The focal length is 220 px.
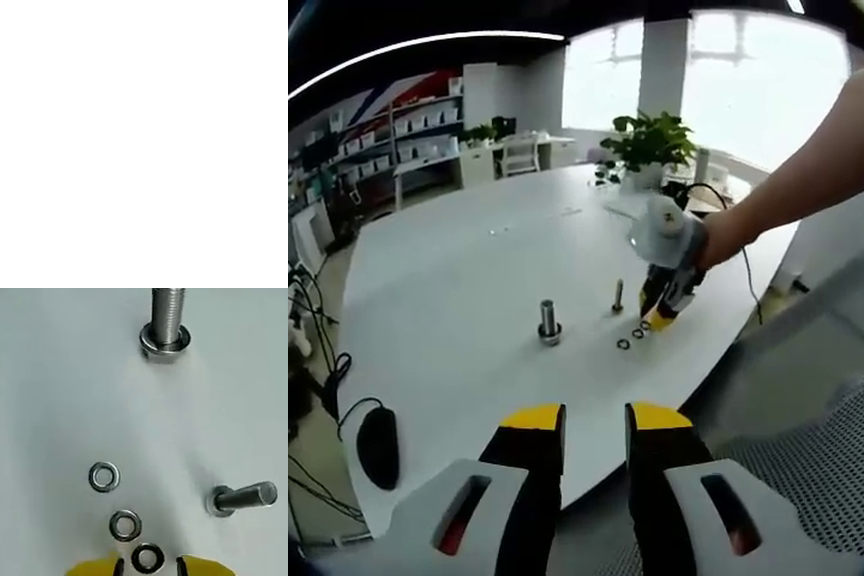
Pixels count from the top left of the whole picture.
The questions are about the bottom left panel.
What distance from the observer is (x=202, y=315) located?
0.18 meters

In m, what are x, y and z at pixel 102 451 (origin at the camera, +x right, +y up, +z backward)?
(-0.027, -0.012, -0.139)

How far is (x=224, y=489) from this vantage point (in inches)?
4.95

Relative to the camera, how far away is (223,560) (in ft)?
0.37

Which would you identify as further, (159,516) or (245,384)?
(245,384)

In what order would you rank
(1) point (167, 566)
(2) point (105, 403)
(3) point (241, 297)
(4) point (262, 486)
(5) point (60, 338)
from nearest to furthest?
(4) point (262, 486) < (1) point (167, 566) < (2) point (105, 403) < (5) point (60, 338) < (3) point (241, 297)

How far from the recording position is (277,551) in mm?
113

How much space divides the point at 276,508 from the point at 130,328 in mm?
181

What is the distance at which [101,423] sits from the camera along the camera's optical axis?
5.73 inches

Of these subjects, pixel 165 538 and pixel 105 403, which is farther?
pixel 105 403

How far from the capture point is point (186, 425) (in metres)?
0.14

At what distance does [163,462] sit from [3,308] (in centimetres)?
27.4

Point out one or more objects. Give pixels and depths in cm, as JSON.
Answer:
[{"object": "large threaded stud", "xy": [167, 310], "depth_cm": 12.1}, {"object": "smaller bolt", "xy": [244, 496], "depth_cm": 8.5}]

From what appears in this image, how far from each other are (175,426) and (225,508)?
0.201 ft

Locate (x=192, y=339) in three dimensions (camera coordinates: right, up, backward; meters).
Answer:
(0.040, 0.079, -0.173)

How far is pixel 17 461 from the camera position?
0.14 m

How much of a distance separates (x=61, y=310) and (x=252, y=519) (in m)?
0.25

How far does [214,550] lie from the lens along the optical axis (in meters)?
0.12
